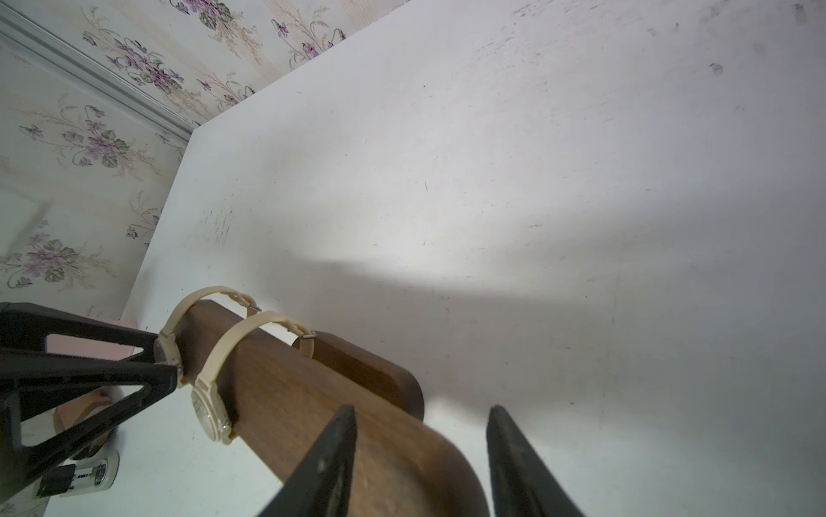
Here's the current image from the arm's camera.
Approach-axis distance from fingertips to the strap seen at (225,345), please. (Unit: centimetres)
6.4 centimetres.
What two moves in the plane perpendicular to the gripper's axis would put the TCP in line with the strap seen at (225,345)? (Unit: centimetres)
Left 11.1 centimetres and down 2.9 centimetres.
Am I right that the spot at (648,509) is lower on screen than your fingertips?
Yes.
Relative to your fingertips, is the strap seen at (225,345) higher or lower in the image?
Higher.
